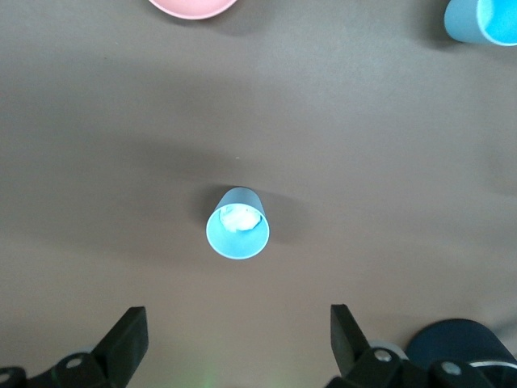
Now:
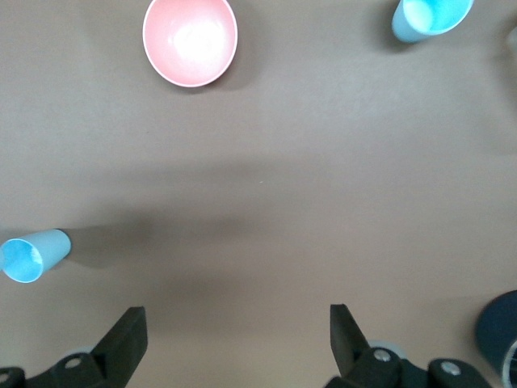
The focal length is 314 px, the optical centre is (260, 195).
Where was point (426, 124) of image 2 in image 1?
[438, 140]
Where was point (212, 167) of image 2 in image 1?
[182, 125]
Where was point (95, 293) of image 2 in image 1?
[11, 235]
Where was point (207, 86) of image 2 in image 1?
[199, 21]
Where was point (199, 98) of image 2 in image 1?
[185, 32]
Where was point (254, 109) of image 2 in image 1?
[250, 67]
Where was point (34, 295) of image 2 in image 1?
out of view
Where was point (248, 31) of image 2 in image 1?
out of view
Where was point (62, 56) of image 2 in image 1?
out of view
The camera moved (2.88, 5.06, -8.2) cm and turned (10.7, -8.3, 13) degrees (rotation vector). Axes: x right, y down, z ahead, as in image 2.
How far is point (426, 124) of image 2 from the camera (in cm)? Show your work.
In image 1: (438, 140)
Lens distortion: small
Corrected for the turn = (438, 140) rotated by (-10.7, 8.3, -13) degrees = (485, 150)
Parallax in x = 485 - 426 = 59 px
Pixels from centre = 485 - 260 = 225 px
Depth = (focal length * move right - pixels from centre * move ahead) / parallax = (314 * 2.88 - 225 * (-8.2)) / 59 = (904.32 - (-1845)) / 59 = 2749.32 / 59 = 46.6 cm
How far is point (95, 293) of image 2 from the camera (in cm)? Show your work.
In image 1: (11, 235)
Lens distortion: small
Corrected for the turn = (11, 235) rotated by (-10.7, 8.3, -13) degrees = (87, 338)
Parallax in y = 338 - 293 = 45 px
Pixels from centre = 338 - 195 = 143 px
Depth = (focal length * move down - pixels from centre * move ahead) / parallax = (314 * 5.06 - 143 * (-8.2)) / 45 = (1588.84 - (-1172.6)) / 45 = 2761.44 / 45 = 61.4 cm
